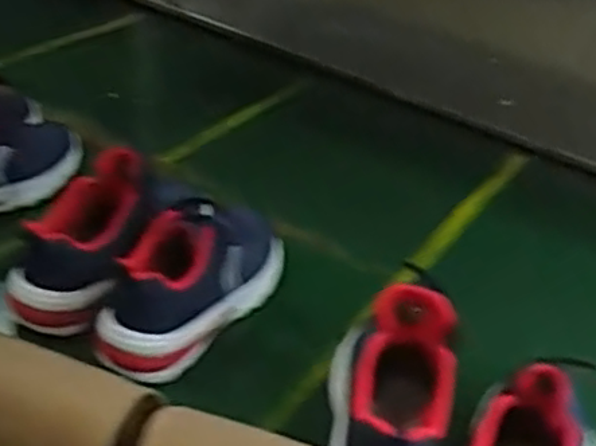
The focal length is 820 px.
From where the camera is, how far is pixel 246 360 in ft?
2.55

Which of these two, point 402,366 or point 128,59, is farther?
point 128,59

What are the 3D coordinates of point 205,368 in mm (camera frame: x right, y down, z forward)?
(-87, 136, 768)

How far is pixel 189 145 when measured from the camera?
3.386 feet

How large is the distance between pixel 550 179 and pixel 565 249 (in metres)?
0.13

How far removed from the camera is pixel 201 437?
0.46 m

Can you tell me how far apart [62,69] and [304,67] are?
0.36 metres

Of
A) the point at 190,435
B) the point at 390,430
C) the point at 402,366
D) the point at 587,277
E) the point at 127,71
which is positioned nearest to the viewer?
the point at 190,435

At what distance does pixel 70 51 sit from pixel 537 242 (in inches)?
28.56

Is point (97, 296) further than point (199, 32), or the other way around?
point (199, 32)

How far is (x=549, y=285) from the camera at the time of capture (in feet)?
2.83

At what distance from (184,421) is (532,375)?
26.3cm

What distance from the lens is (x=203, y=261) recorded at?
0.72 metres

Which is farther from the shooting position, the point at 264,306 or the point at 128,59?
the point at 128,59

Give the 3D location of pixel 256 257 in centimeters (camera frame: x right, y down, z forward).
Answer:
(-4.0, 3.3, 79.8)

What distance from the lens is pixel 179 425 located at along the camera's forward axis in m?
0.47

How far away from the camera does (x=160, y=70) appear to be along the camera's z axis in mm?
1199

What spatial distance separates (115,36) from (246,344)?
65.0 centimetres

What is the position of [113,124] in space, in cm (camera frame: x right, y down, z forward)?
(-27.2, -14.6, 121.5)

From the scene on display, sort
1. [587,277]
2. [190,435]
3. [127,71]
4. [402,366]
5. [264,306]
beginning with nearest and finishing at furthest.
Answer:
[190,435] → [402,366] → [264,306] → [587,277] → [127,71]

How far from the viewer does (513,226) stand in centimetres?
94.7

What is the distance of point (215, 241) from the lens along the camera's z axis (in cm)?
74.3

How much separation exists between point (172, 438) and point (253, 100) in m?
0.79
